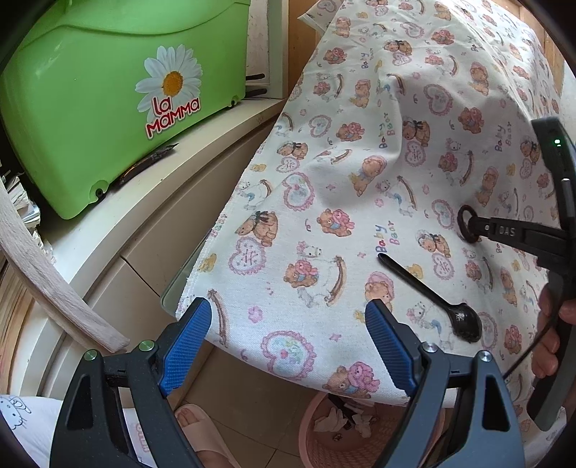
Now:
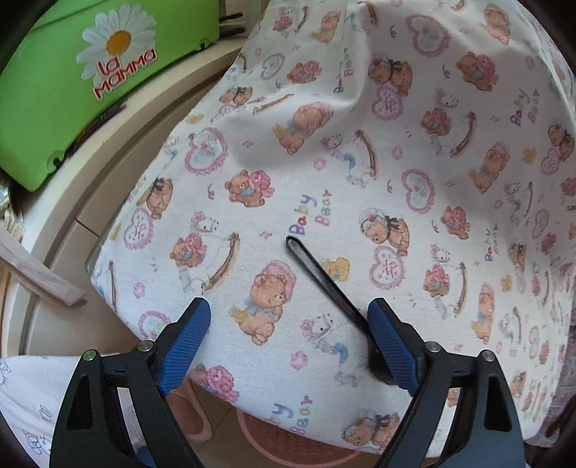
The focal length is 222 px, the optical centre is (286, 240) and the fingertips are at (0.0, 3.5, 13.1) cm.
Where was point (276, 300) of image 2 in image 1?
[385, 299]
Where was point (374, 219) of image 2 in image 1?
[424, 237]
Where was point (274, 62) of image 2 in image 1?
[320, 122]
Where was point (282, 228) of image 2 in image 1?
[371, 249]
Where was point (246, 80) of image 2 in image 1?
[298, 137]
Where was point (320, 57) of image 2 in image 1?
[360, 119]
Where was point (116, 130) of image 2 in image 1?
[174, 169]
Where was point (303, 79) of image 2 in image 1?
[350, 138]
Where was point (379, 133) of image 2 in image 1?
[412, 176]
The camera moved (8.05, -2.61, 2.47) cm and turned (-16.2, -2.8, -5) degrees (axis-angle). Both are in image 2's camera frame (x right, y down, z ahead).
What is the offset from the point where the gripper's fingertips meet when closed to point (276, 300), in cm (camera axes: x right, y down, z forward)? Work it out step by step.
In image 1: (385, 299)
Lens distortion: too large to triangulate
Depth by eye ≈ 12.0 cm
Right of the camera ≈ -0.6 cm
Down from the camera ≈ 3.4 cm
Offset = (right, down, depth) - fingertips = (-0.6, 3.4, 12.0) - (0.0, 3.5, 13.1) = (-0.6, -0.1, -1.1) cm
Between the fingers? yes
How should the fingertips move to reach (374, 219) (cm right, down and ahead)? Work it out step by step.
In image 1: (424, 237)
Lens distortion: too large to triangulate
Depth by eye ≈ 14.1 cm
Right of the camera ≈ 5.9 cm
Down from the camera ≈ -1.4 cm
Offset = (right, down, depth) - fingertips = (5.9, -1.4, 14.1) - (0.0, 3.5, 13.1) = (5.9, -4.9, 1.0) cm
Between the fingers? no
